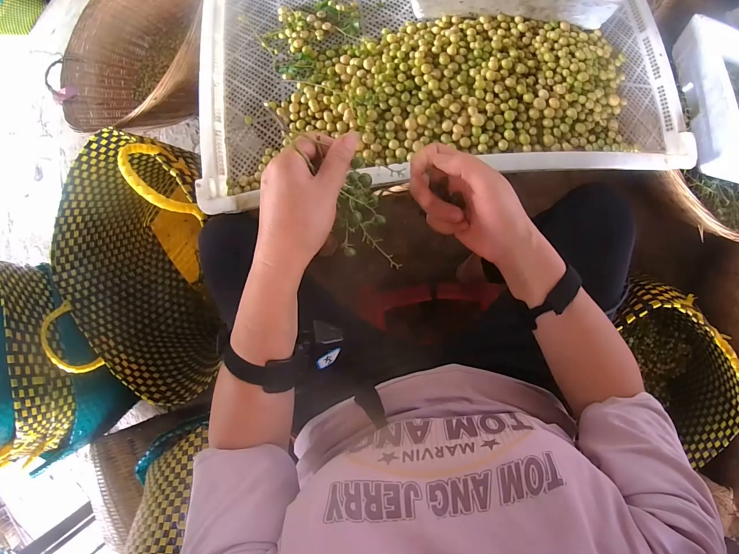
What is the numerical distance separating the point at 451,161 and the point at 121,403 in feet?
3.64

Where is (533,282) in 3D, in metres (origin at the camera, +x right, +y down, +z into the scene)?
(0.147, 0.004, 0.295)

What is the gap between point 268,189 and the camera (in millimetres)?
267

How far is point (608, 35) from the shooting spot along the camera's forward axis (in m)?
0.40

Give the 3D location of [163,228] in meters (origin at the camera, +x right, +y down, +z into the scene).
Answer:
(-0.723, -0.171, 1.085)

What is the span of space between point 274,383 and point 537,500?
0.23 meters

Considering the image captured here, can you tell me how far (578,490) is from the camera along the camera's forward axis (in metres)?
0.17

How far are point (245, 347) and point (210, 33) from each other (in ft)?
1.95

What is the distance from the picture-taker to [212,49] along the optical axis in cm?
49.9

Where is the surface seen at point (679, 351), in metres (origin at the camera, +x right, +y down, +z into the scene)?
(0.975, 0.232, 0.776)

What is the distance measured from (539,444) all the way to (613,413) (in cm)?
11.5

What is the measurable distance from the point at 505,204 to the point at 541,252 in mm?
56

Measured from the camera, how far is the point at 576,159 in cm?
42.8

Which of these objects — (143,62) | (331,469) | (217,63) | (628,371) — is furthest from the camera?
(143,62)

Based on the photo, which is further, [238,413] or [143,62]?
[143,62]

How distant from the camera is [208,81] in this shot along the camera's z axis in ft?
1.65

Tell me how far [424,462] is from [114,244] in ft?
3.82

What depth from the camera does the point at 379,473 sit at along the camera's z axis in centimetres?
22.0

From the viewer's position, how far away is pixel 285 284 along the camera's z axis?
27.1 centimetres

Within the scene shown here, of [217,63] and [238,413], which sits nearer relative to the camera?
[238,413]

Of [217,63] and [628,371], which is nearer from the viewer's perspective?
[628,371]

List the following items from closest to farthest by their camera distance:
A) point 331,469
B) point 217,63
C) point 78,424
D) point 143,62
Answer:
point 331,469 < point 217,63 < point 78,424 < point 143,62

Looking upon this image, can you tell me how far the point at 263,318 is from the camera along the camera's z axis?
0.28 m
